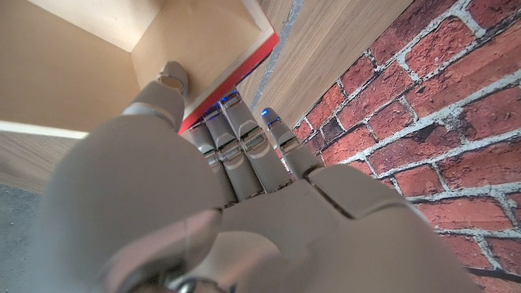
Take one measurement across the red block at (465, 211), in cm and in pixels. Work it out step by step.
Real size ≈ 5.5 cm
Endpoints: (465, 198), (465, 228)
Size in pixels = 228 - 198 = 30 px
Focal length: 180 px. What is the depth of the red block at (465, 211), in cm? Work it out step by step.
Distance from the camera = focal length * real size / size in pixels = 180 * 5.5 / 30 = 33.0 cm
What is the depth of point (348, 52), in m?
0.400
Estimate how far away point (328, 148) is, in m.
0.605
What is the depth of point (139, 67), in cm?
14.9
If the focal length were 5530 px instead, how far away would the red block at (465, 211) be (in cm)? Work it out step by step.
Distance from the camera = focal length * real size / size in pixels = 5530 * 5.5 / 30 = 1013.8 cm
